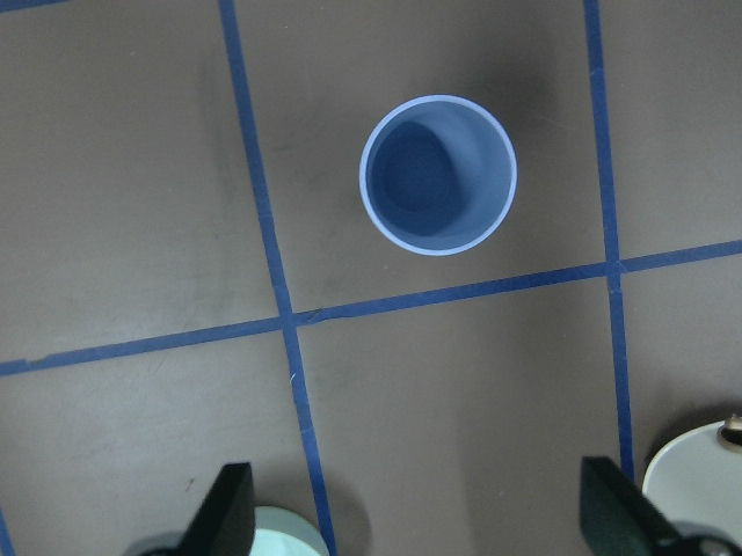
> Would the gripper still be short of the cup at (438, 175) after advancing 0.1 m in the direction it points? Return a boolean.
True
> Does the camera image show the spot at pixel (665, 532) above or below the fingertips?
Below.
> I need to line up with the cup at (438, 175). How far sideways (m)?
Right: 0.032 m.
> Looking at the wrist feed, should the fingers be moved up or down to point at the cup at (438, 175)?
Up.
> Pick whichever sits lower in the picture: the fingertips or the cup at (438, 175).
The fingertips.
